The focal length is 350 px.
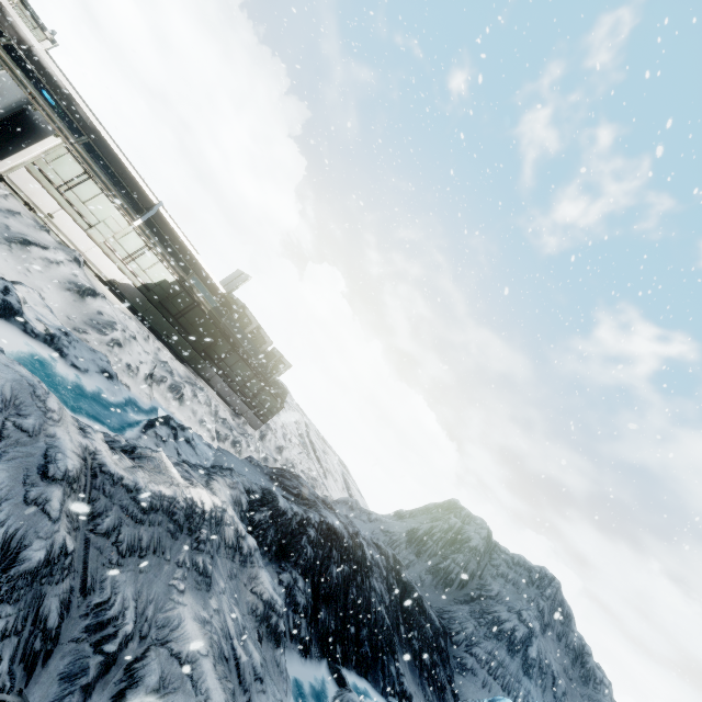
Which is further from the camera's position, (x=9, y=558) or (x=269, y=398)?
(x=269, y=398)

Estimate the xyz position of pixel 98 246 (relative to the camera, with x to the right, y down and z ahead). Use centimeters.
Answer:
(-1184, -491, 1644)

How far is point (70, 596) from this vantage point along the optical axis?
13.7 ft

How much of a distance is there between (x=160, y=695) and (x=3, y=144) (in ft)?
63.5

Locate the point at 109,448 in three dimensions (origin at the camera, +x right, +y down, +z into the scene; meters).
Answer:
(-4.27, 1.71, 6.19)

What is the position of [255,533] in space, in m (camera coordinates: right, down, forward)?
(-3.14, 5.98, 11.48)

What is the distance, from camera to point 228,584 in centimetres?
751

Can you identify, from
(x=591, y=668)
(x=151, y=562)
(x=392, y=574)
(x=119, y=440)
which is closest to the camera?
(x=151, y=562)

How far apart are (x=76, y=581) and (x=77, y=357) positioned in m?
8.38

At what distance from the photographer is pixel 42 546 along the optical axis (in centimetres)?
385

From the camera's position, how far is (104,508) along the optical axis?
5.12 metres

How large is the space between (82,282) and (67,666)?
13886 millimetres

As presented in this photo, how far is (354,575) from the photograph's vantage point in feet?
48.9

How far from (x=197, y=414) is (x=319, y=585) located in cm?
957

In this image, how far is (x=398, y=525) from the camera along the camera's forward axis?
33.1 metres

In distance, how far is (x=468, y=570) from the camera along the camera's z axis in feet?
93.6

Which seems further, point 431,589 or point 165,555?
point 431,589

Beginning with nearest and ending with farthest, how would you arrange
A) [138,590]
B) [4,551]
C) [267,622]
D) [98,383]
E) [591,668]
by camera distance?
1. [4,551]
2. [138,590]
3. [267,622]
4. [98,383]
5. [591,668]

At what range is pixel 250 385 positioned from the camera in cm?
2320

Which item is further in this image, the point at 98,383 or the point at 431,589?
the point at 431,589

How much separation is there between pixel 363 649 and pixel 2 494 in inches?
560

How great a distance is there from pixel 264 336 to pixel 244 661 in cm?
1991

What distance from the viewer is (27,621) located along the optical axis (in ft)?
11.8
